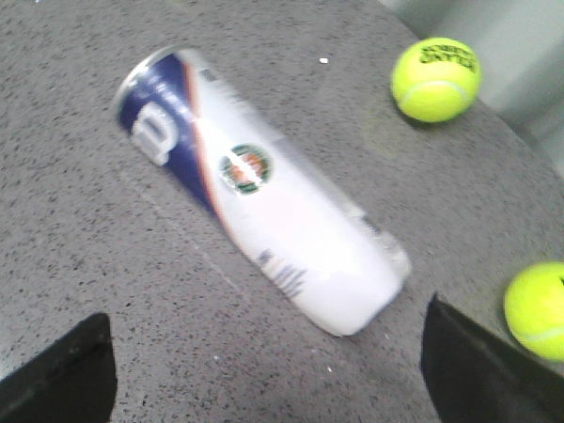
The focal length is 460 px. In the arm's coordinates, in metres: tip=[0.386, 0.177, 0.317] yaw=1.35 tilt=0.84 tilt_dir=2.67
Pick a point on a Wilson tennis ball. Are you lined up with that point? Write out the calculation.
Wilson tennis ball: at (435, 80)
Where the gripper would land if lowered straight down: (188, 400)
Offset right in the image: about 0.171 m
Offset up in the image: about 0.228 m
Image right, in the arm's axes = (cos(yaw), sin(yaw)) = (cos(1.35), sin(1.35)) = (0.219, 0.976)
Image up, in the arm's axes = (-sin(yaw), cos(yaw)) = (-0.976, 0.219)
Move = offset right * image right + offset up * image up = 0.171 * (0.219, 0.976) + 0.228 * (-0.976, 0.219) = (-0.185, 0.217) m
Goal = tip + move = (0.386, 0.177) + (-0.185, 0.217) = (0.201, 0.394) m
Length of the move = sqrt((-0.185)^2 + 0.217^2) = 0.285 m
Lined up (within 0.02 m)? 0.285 >= 0.02, so no
